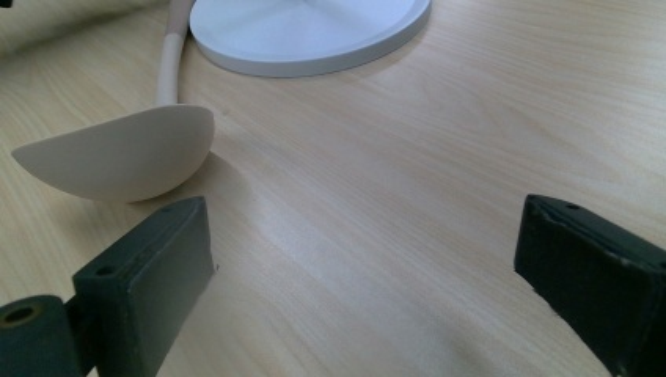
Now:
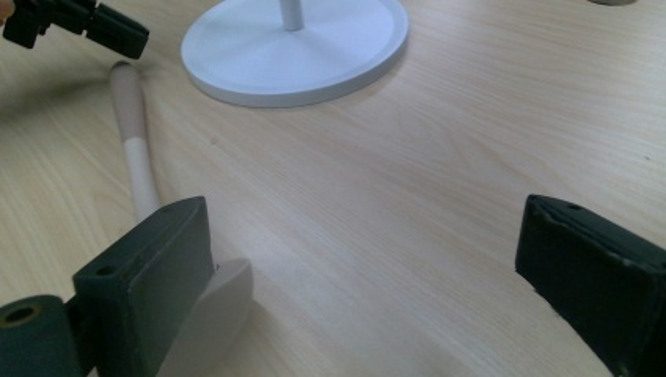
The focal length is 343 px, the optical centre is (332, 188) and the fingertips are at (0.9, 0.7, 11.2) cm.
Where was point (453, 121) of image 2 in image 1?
[485, 89]
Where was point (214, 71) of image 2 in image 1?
[224, 39]
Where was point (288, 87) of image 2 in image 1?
[304, 54]
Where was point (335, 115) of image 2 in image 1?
[356, 84]
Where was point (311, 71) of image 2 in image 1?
[328, 38]
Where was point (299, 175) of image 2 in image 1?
[317, 145]
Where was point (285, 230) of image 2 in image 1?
[303, 202]
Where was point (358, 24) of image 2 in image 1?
out of view
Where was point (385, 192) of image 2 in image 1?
[414, 163]
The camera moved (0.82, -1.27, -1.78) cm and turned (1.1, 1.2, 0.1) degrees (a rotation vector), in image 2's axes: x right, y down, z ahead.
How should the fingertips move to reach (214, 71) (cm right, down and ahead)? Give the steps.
Same point in image 1: (224, 39)
Lens distortion: small
With the camera's turn undone = (224, 39) rotated by (-1.1, -1.2, -0.1) degrees = (217, 46)
Shift in y = 46 − 71 = -25 px
Pixels from centre = 46 − 188 = -142 px
Depth = (focal length × move down − pixels from centre × move ahead) ÷ shift = (343 × (-1.27) − (-142) × (-1.78)) ÷ (-25) = (-435.61 − 252.76) ÷ (-25) = -688.37 ÷ (-25) = 27.5 cm
Right of the camera = (x − centre x) × depth ÷ focal length = (214 − 332) × 27.5 ÷ 343 = -9.5 cm
Down from the camera = (y − centre y) × depth ÷ focal length = (71 − 188) × 27.5 ÷ 343 = -9.4 cm
From the fingertips = (right, down, depth) − fingertips = (-9.5, -9.4, 27.5) − (0.9, 0.7, 11.2) = (-10.4, -10.1, 16.3) cm
Between the fingers? no
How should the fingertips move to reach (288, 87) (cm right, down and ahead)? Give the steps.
Same point in image 1: (304, 54)
Lens distortion: small
With the camera's turn undone = (304, 54) rotated by (-1.1, -1.2, -0.1) degrees = (297, 61)
Shift in y = 61 − 87 = -26 px
Pixels from centre = 61 − 188 = -127 px
Depth = (focal length × move down − pixels from centre × move ahead) ÷ shift = (343 × (-1.27) − (-127) × (-1.78)) ÷ (-26) = (-435.61 − 226.06) ÷ (-26) = -661.67 ÷ (-26) = 25.4 cm
Right of the camera = (x − centre x) × depth ÷ focal length = (288 − 332) × 25.4 ÷ 343 = -3.3 cm
Down from the camera = (y − centre y) × depth ÷ focal length = (87 − 188) × 25.4 ÷ 343 = -7.5 cm
From the fingertips = (right, down, depth) − fingertips = (-3.3, -7.5, 25.4) − (0.9, 0.7, 11.2) = (-4.2, -8.2, 14.2) cm
Between the fingers? no
